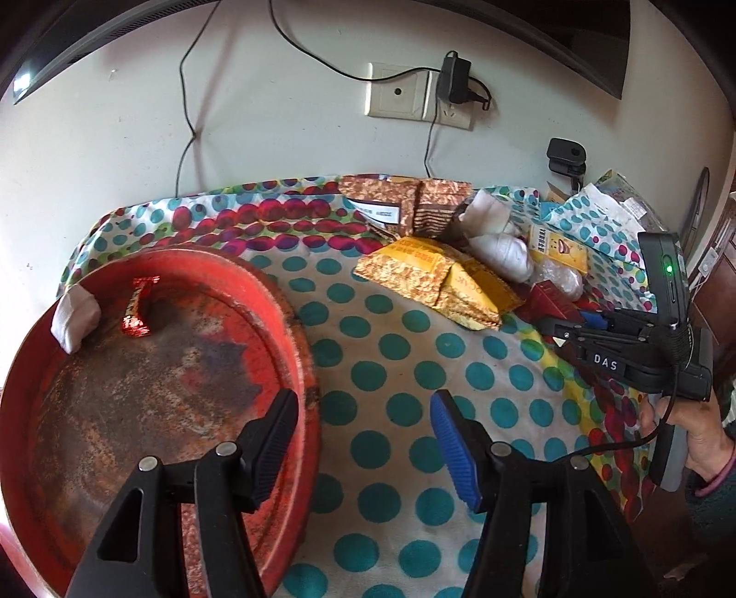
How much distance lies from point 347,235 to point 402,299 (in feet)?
0.370

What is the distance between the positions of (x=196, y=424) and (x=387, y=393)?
132 millimetres

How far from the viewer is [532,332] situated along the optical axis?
9.08 inches

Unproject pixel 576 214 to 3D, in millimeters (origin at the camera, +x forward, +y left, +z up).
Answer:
(386, -395, 191)

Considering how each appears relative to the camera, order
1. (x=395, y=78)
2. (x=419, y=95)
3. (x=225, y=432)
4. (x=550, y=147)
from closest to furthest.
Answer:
(x=225, y=432), (x=395, y=78), (x=419, y=95), (x=550, y=147)

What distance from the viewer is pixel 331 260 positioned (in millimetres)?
276

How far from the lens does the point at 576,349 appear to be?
18.0 cm

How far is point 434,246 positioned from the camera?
0.206 meters

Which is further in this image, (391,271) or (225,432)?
(391,271)

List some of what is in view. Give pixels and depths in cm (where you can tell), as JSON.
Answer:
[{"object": "red tray", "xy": [295, 331], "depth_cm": 16.4}, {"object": "rolled white sock", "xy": [76, 320]}, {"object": "red foil candy", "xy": [138, 308], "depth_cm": 18.9}]

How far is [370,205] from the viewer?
230mm

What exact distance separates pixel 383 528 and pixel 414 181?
0.251 meters

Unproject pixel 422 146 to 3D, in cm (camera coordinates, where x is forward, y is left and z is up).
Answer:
(37.7, -9.2, 26.9)

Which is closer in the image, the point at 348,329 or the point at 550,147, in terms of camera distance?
the point at 348,329

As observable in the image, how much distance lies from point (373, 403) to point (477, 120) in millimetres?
454

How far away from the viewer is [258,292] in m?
0.196

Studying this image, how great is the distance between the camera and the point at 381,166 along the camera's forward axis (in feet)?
1.288

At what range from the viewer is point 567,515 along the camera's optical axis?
43mm
